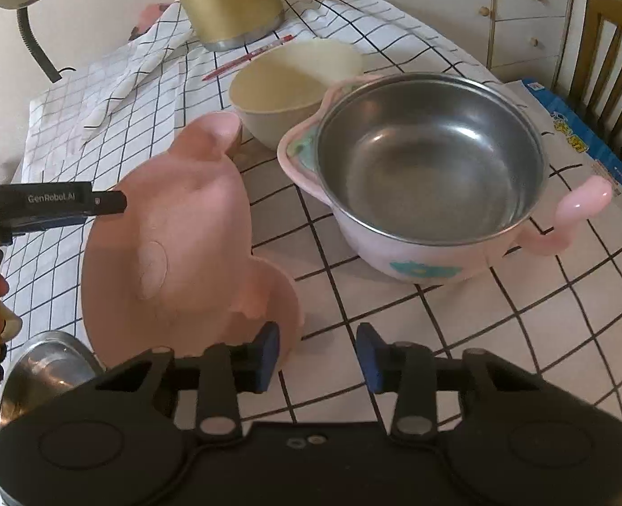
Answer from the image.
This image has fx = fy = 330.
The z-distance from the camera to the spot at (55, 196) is 16.8cm.
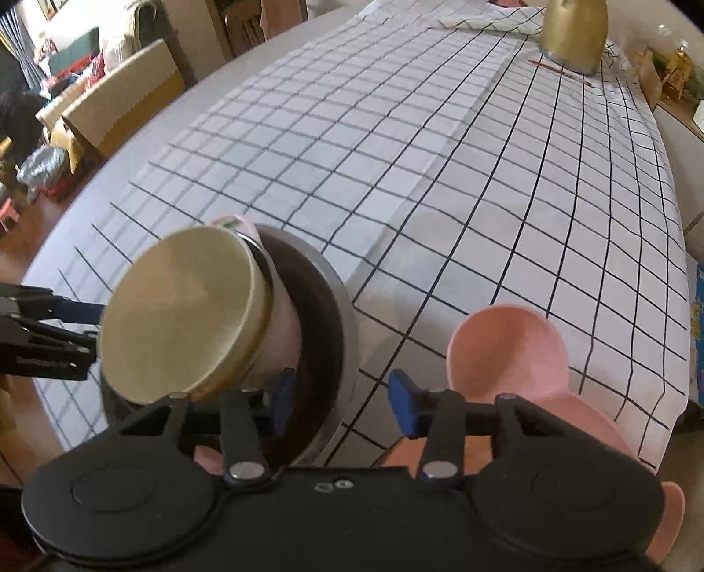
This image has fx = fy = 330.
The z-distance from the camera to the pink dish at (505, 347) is 16.0cm.
